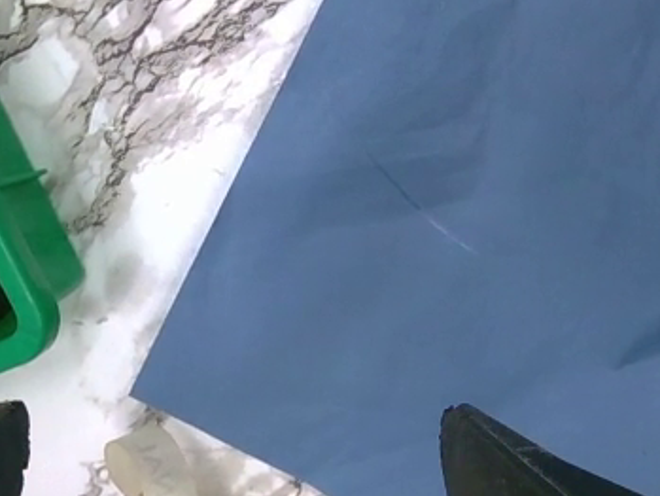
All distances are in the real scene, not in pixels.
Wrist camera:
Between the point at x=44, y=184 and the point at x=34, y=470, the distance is 14.6 centimetres.
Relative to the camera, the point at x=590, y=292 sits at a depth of 28.2 centimetres.
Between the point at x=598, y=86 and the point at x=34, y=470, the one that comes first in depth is the point at x=598, y=86.
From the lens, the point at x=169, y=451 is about 31.1 centimetres away.
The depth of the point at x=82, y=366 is 33.0 centimetres.
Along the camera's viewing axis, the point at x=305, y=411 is 31.4 centimetres out.
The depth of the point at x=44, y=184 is 31.1 centimetres.
